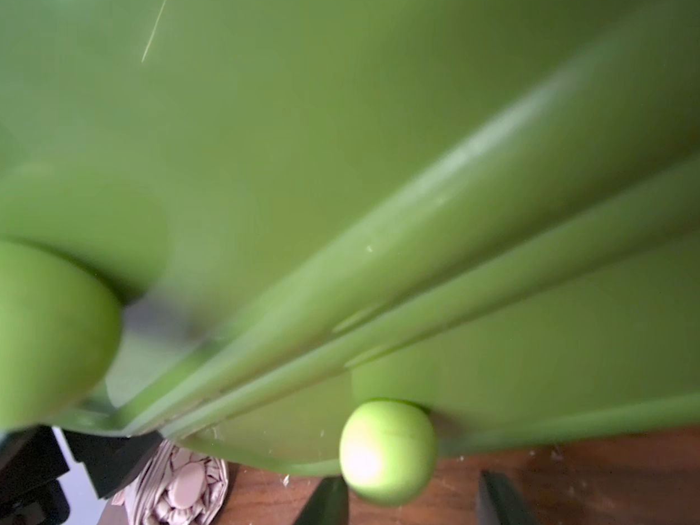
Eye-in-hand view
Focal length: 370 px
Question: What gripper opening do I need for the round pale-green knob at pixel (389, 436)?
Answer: 0.022 meters

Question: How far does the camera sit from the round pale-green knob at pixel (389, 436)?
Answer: 0.080 meters

